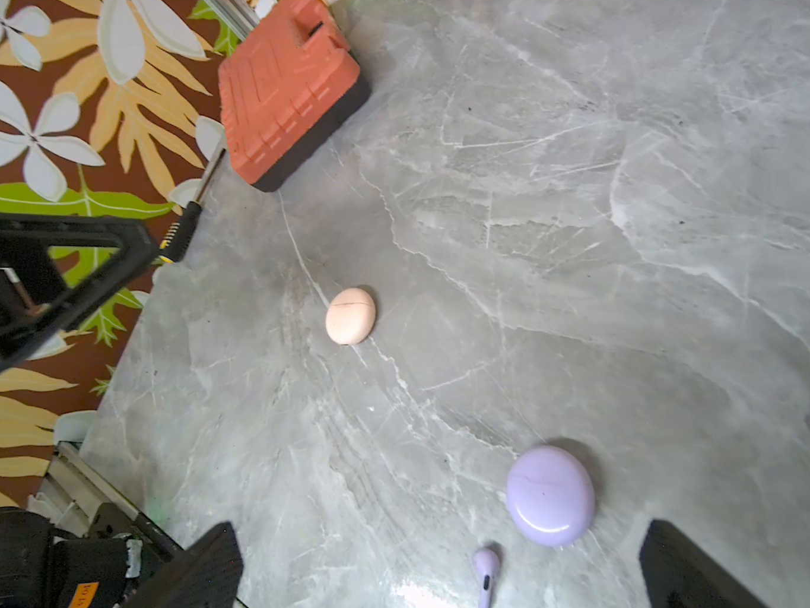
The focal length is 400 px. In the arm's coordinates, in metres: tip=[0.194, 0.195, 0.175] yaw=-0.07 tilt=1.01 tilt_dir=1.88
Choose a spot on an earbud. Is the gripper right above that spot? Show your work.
Earbud: at (485, 560)
Going straight down, the gripper lands at: (578, 534)
Error right in the picture ~ -0.057 m
Error up in the picture ~ -0.014 m
Picture right, in the arm's axes = (cos(yaw), sin(yaw)) = (cos(-0.07), sin(-0.07)) = (0.998, -0.070)
Picture up, in the arm's axes = (-sin(yaw), cos(yaw)) = (0.070, 0.998)
Move = error right * picture right + error up * picture up = -0.057 * (0.998, -0.070) + (-0.014) * (0.070, 0.998) = (-0.058, -0.010) m
Goal = tip + move = (0.194, 0.195) + (-0.058, -0.010) = (0.136, 0.185) m
Distance to move = sqrt((-0.058)**2 + (-0.010)**2) = 0.059 m
Lined up (within 0.02 m)? 0.059 >= 0.02, so no
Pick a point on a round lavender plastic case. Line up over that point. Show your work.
Round lavender plastic case: at (549, 478)
Going straight down, the gripper lands at: (578, 534)
Error right in the picture ~ -0.012 m
Error up in the picture ~ 0.026 m
Picture right, in the arm's axes = (cos(yaw), sin(yaw)) = (cos(-0.07), sin(-0.07)) = (0.998, -0.070)
Picture up, in the arm's axes = (-sin(yaw), cos(yaw)) = (0.070, 0.998)
Move = error right * picture right + error up * picture up = -0.012 * (0.998, -0.070) + 0.026 * (0.070, 0.998) = (-0.010, 0.027) m
Goal = tip + move = (0.194, 0.195) + (-0.010, 0.027) = (0.184, 0.222) m
Distance to move = sqrt((-0.010)**2 + 0.027**2) = 0.029 m
Lined up to begin with (within 0.02 m)? 0.029 >= 0.02, so no
